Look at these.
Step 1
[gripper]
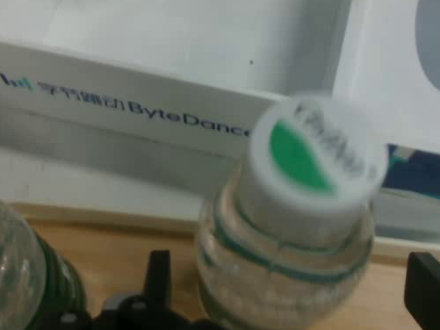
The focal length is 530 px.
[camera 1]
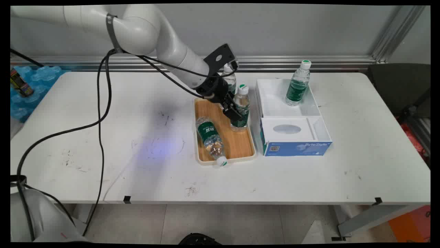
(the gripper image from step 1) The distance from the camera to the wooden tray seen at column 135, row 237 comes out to 30.5 centimetres.
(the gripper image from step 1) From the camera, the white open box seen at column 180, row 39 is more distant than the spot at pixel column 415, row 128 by 10.3 centimetres.
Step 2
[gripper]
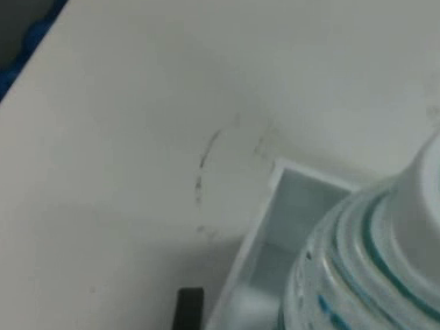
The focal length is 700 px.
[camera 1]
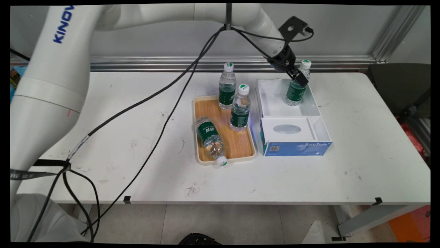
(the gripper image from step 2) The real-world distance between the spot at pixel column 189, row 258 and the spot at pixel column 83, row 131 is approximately 8.4 centimetres.
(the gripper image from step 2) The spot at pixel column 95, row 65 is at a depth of 36.7 centimetres.
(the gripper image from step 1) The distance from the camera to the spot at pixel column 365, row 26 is 26.9 centimetres.
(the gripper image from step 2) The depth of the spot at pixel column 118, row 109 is 35.5 centimetres.
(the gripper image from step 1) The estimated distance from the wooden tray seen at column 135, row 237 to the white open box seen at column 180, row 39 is 13.6 centimetres.
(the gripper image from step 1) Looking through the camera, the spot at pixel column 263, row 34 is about 35.5 centimetres away.
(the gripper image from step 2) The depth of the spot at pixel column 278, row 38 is 37.8 centimetres.
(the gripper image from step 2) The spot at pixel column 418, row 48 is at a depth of 37.7 centimetres.
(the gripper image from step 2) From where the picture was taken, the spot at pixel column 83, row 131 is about 34.9 centimetres away.
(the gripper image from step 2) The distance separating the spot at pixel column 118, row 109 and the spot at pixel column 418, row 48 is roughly 16.3 centimetres.
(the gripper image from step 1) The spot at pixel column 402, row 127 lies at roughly 24.9 centimetres from the camera.
